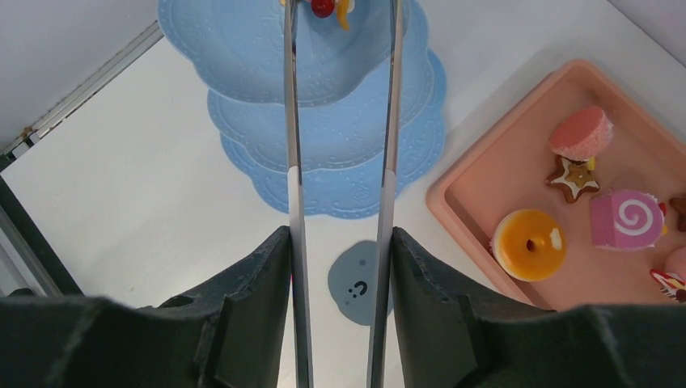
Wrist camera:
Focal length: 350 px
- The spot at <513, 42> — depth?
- I'd say 41.2 cm.
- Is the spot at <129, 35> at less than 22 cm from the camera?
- No.
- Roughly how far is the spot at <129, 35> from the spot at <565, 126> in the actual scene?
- Close to 57.2 cm.
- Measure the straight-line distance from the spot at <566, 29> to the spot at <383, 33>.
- Close to 32.8 cm.
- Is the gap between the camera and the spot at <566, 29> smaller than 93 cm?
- Yes.
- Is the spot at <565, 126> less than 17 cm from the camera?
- No.
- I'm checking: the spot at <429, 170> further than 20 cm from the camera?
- Yes.
